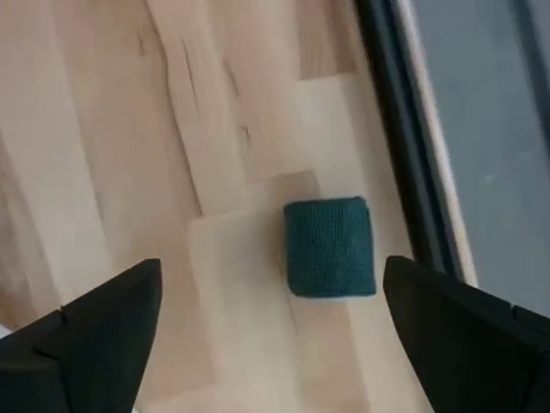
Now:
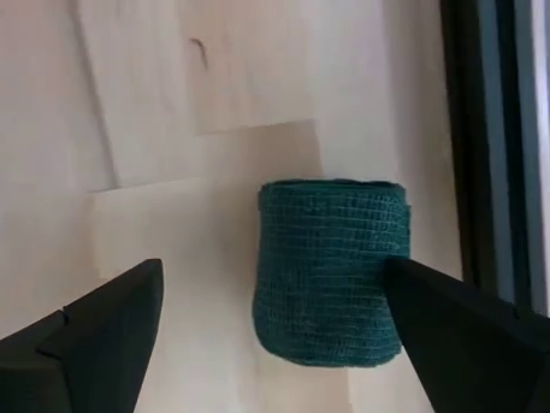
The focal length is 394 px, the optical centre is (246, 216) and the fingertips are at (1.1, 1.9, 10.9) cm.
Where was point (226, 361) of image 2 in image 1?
[273, 314]
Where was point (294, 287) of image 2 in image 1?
[306, 254]
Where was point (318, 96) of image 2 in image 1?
[315, 155]
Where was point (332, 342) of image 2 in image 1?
[330, 281]
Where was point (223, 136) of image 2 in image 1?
[263, 182]
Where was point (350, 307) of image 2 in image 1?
[338, 259]
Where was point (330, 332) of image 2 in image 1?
[328, 275]
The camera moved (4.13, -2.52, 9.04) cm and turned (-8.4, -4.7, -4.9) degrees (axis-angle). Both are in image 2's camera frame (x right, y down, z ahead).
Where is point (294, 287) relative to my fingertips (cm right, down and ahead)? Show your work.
Match in image 1: (306, 254)
Lens distortion: small
Without the rotation = (306, 254) rotated by (8.4, 4.7, 4.9) degrees = (338, 203)
Parallax in y = 203 - 287 = -84 px
Pixels from centre = 203 - 216 = -13 px
Depth = (focal length * move down - pixels from centre * move ahead) / parallax = (394 * (-2.52) - (-13) * 9.04) / (-84) = (-992.88 - (-117.52)) / (-84) = -875.36 / (-84) = 10.4 cm
Right of the camera = (x - centre x) * depth / focal length = (294 - 246) * 10.4 / 394 = 1.3 cm
Down from the camera = (y - centre y) * depth / focal length = (287 - 216) * 10.4 / 394 = 1.9 cm
From the fingertips = (right, down, depth) - fingertips = (1.3, 1.9, 10.4) - (1.1, 1.9, 10.9) = (0.2, 0.0, -0.5) cm
Between the fingers? yes
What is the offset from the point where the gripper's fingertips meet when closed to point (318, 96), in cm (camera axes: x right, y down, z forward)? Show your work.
Match in image 1: (315, 155)
Lens distortion: small
Without the rotation = (315, 155) rotated by (8.4, 4.7, 4.9) degrees = (360, 100)
Parallax in x = 360 - 318 = 42 px
Pixels from centre = 360 - 246 = 114 px
Depth = (focal length * move right - pixels from centre * move ahead) / parallax = (394 * 4.13 - 114 * 9.04) / 42 = (1627.22 - 1030.56) / 42 = 596.66 / 42 = 14.2 cm
Right of the camera = (x - centre x) * depth / focal length = (318 - 246) * 14.2 / 394 = 2.6 cm
Down from the camera = (y - centre y) * depth / focal length = (96 - 216) * 14.2 / 394 = -4.3 cm
From the fingertips = (right, down, depth) - fingertips = (2.6, -4.3, 14.2) - (1.1, 1.9, 10.9) = (1.5, -6.2, 3.3) cm
Between the fingers? no
